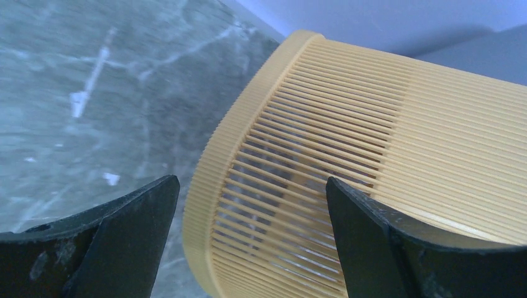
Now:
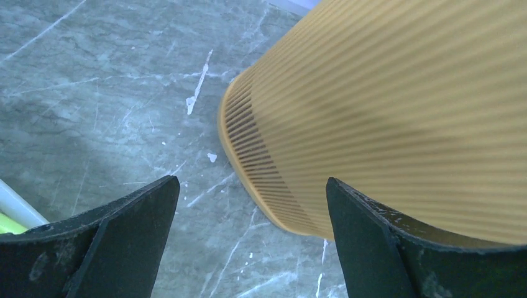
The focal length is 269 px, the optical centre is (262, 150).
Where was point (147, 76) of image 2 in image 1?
[0, 50]
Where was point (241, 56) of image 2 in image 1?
[155, 44]
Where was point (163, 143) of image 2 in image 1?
[30, 160]
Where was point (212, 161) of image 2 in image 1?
[113, 184]
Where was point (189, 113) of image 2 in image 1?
[76, 115]
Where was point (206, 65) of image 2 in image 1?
[104, 48]
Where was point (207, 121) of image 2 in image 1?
[105, 128]
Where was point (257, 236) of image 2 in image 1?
[172, 275]
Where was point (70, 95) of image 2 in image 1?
out of view
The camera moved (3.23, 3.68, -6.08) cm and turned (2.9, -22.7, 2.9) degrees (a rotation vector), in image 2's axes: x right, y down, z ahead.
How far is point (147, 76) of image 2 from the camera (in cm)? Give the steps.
Same point in image 1: (0, 50)
Lens distortion: small
Corrected for the turn = (0, 50) rotated by (-2.9, 22.7, -2.9) degrees = (155, 94)
Parallax in y = 94 - 76 = 18 px
Pixels from centre = 94 - 150 = -56 px
Depth = (focal length * move down - pixels from centre * move ahead) / parallax = (269 * 3.68 - (-56) * (-6.08)) / 18 = (989.92 - 340.48) / 18 = 649.44 / 18 = 36.1 cm
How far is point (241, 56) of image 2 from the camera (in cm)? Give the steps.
Same point in image 1: (155, 44)
Lens distortion: small
Corrected for the turn = (155, 44) rotated by (-2.9, 22.7, -2.9) degrees = (263, 69)
Parallax in x = 263 - 241 = 22 px
Pixels from centre = 263 - 262 = 1 px
Depth = (focal length * move right - pixels from centre * move ahead) / parallax = (269 * 3.23 - 1 * (-6.08)) / 22 = (868.87 - (-6.08)) / 22 = 874.95 / 22 = 39.8 cm
